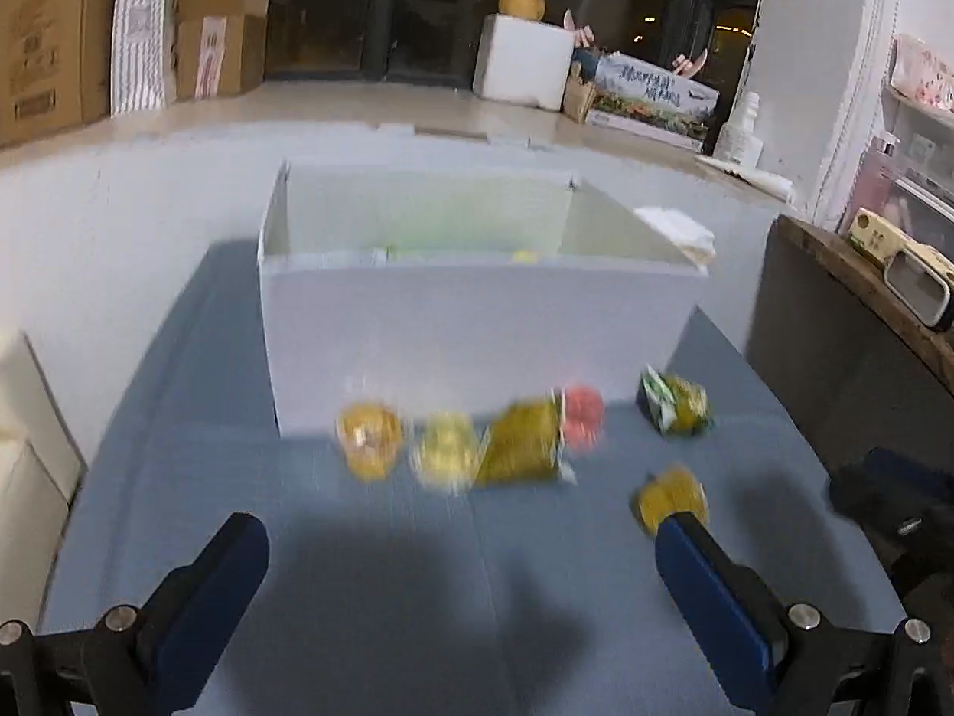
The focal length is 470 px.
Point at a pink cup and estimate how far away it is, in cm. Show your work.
Position in the image: (584, 416)
Opposite edges: (582, 448), (583, 386)
Size in pixels = √((583 - 582)² + (448 - 386)²) = 62 px
Actual size ≈ 4.2 cm
Distance = focal length · actual size / size in pixels = 470 · 4.2 / 62 = 31.8 cm
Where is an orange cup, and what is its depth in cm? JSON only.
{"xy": [369, 437], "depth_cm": 25.4}
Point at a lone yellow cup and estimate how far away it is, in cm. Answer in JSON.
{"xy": [672, 498], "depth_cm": 25.2}
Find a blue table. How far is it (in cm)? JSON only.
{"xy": [398, 616], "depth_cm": 20.6}
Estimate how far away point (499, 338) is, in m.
0.273
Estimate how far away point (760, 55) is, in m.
0.647
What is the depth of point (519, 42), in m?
0.717
